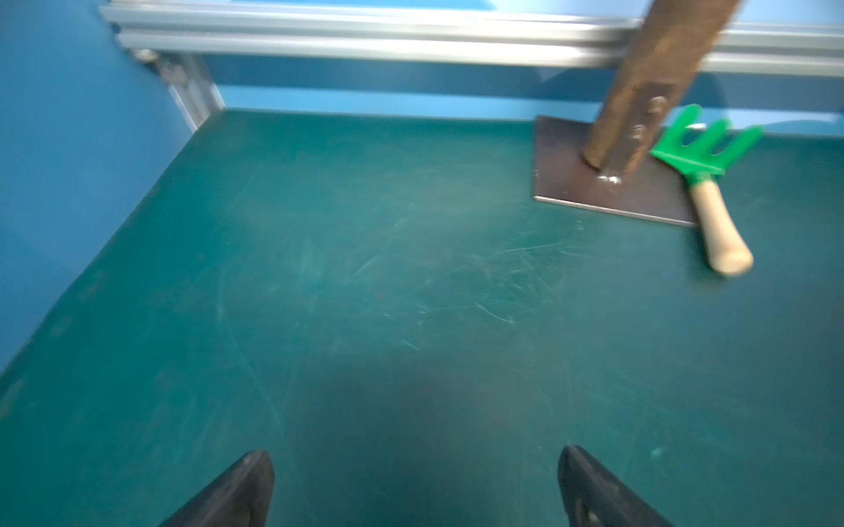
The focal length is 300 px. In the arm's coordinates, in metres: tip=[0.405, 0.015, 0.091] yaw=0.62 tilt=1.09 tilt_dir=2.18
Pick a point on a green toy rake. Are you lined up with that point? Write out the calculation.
Green toy rake: pixel (703, 160)
Spot straight below the gripper: (415, 469)
Gap right in the picture ≈ 0.264 m
Gap up in the picture ≈ 0.229 m
Picture right, in the arm's axes = (cos(yaw), sin(yaw)) = (cos(0.62), sin(0.62)) = (0.814, 0.581)
Picture up, in the arm's axes = (-sin(yaw), cos(yaw)) = (-0.581, 0.814)
Move = gap right × picture right + gap up × picture up = 0.264 × (0.814, 0.581) + 0.229 × (-0.581, 0.814) = (0.082, 0.340) m
New position = tip + move = (0.405, 0.015) + (0.082, 0.340) = (0.487, 0.355) m
Distance to move = √(0.082² + 0.340²) = 0.350 m
Lined up (within 0.02 m)? 0.350 ≥ 0.02, so no
